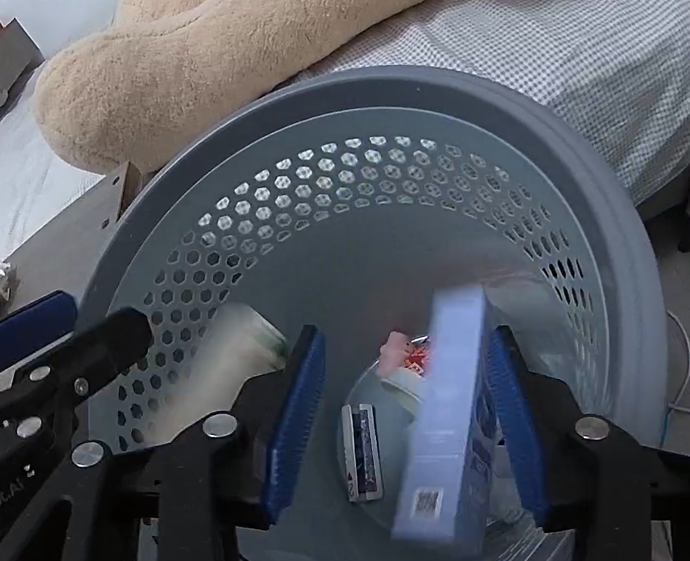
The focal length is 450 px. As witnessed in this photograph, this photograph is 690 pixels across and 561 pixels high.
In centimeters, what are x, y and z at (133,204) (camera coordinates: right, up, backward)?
(-12.1, 4.0, -23.4)

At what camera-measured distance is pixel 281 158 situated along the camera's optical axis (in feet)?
0.81

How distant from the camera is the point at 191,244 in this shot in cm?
26.0

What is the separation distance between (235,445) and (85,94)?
423 mm

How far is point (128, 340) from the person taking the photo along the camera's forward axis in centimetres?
13.8

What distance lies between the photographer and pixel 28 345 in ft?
0.50

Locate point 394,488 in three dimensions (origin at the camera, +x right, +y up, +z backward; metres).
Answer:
(0.037, -0.175, -0.350)

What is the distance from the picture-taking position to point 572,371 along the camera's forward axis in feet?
0.63

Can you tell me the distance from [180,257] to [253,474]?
20.8cm

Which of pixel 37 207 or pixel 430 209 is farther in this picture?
pixel 37 207

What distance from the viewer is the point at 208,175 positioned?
24.4 cm

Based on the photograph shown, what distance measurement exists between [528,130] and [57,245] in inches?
13.78

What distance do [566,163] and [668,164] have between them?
45.6 centimetres

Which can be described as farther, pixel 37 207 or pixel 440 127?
pixel 37 207

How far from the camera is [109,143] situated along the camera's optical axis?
400mm

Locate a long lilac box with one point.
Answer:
[447,419]

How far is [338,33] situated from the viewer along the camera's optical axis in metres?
0.43

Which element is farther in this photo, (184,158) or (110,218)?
(110,218)

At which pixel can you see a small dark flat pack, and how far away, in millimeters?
(363, 441), 377 millimeters
